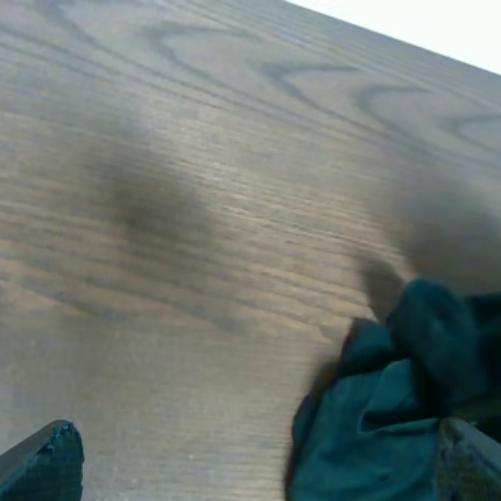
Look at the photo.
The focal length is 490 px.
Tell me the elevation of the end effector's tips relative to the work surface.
About 219 mm

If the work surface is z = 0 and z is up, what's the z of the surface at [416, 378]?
About 19 mm

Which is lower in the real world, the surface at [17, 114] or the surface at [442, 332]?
The surface at [17, 114]

